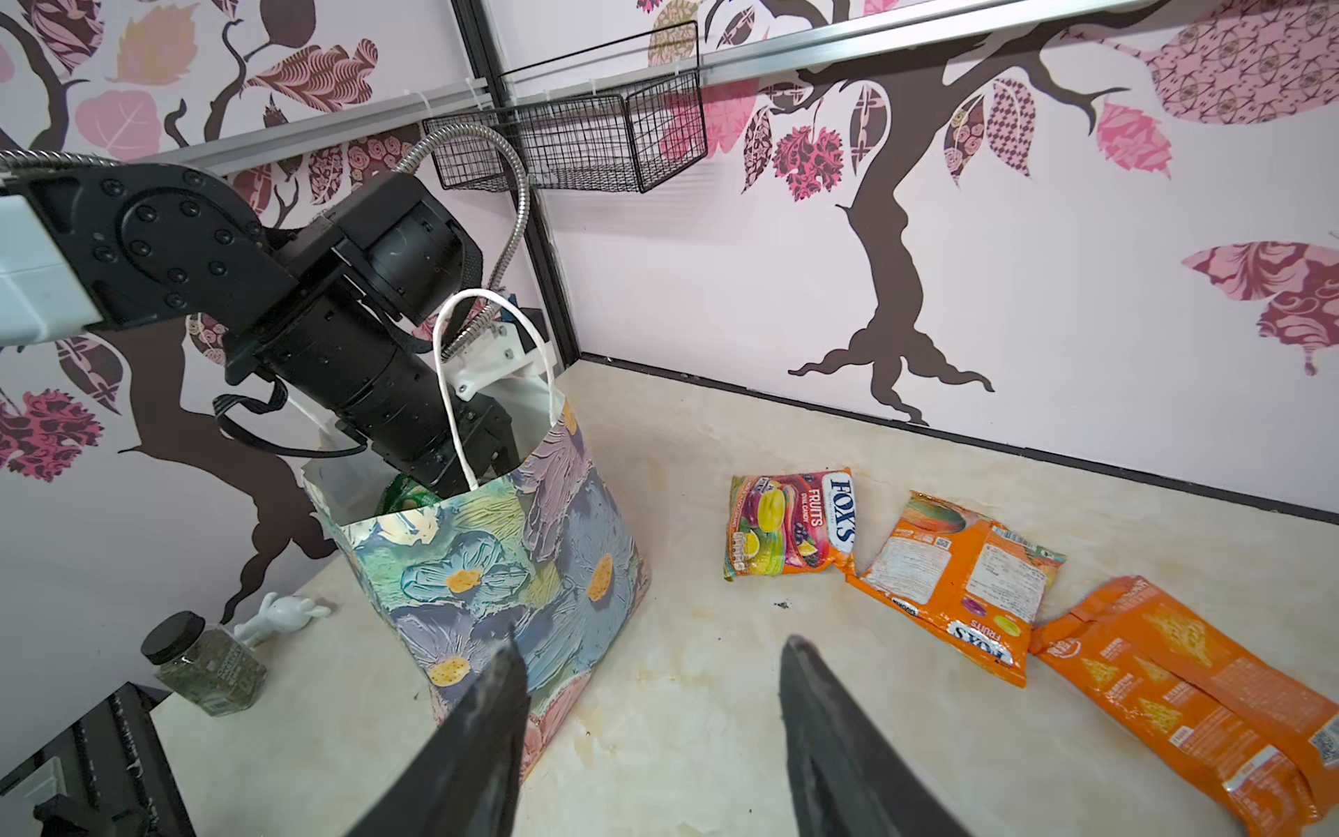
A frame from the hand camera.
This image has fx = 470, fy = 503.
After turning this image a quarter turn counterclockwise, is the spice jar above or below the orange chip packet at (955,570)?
Below

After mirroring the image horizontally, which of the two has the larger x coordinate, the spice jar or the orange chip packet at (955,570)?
The spice jar

